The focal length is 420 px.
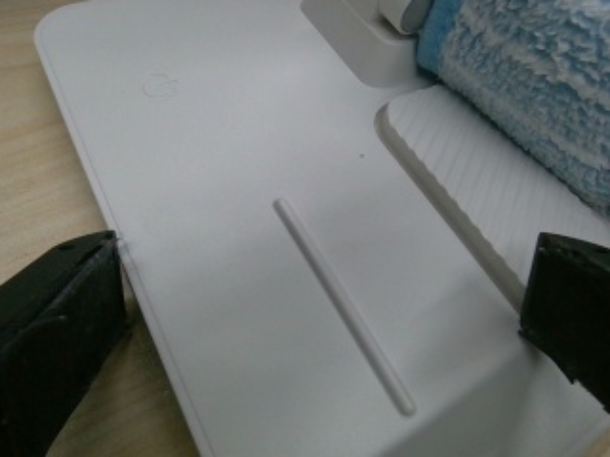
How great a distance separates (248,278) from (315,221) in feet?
0.072

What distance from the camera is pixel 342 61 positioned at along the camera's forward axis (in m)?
0.144

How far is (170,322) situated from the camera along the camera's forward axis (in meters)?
0.084

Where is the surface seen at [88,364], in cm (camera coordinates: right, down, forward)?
(-3.9, 2.4, 7.2)

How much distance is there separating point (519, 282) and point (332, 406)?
0.053 metres

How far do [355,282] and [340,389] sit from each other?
0.024 metres

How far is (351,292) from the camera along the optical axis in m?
0.095

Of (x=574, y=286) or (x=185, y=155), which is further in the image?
(x=185, y=155)

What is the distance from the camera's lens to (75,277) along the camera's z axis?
0.069 metres

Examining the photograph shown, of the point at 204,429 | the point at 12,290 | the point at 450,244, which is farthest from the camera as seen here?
the point at 450,244

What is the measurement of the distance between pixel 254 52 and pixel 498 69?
7.4 centimetres

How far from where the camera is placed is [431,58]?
136 mm

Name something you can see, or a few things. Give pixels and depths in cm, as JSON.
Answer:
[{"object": "cloth", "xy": [549, 86], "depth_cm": 11.6}]

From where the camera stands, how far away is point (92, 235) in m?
0.082

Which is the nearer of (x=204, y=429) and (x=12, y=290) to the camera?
(x=12, y=290)

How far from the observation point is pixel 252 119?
11.4 centimetres

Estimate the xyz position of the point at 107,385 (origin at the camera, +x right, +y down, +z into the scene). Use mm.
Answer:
(-44, 35, 90)

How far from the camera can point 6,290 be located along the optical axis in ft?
0.205
